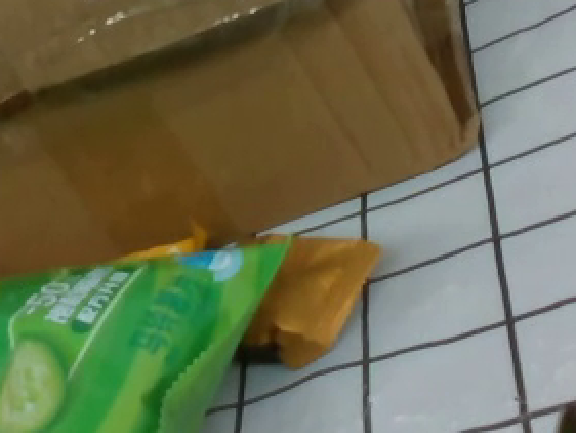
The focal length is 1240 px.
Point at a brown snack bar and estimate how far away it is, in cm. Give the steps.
Pixel: (320, 282)
Endpoints: (281, 357), (339, 241)
Size in the image = √((339 − 281)² + (357 − 241)²) = 130 px
True size ≈ 4.5 cm
Distance from the camera = focal length × true size ÷ size in the image = 1240 × 4.5 ÷ 130 = 42.9 cm
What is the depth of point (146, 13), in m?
0.418
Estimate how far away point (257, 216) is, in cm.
49.1
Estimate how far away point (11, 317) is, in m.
0.382
